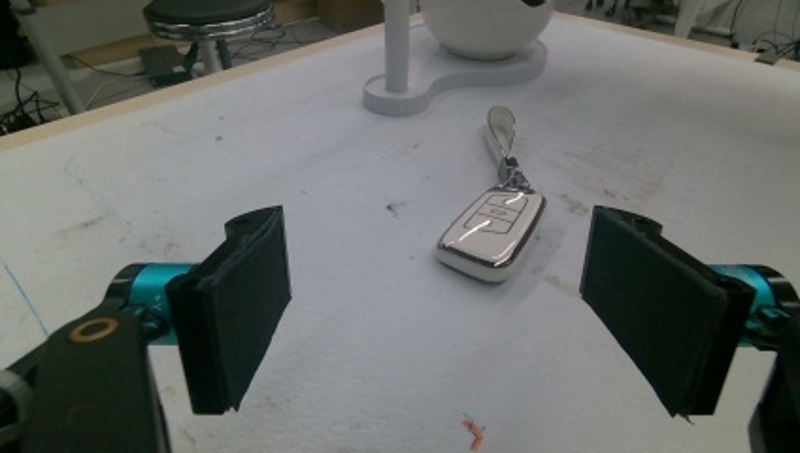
The depth at the key fob near (483, 240) is 20 cm.
To grasp the key fob near (483, 240), the gripper must open about 4 cm.
Relative to the camera, the white stand near (400, 91) sits at a depth of 35 cm.
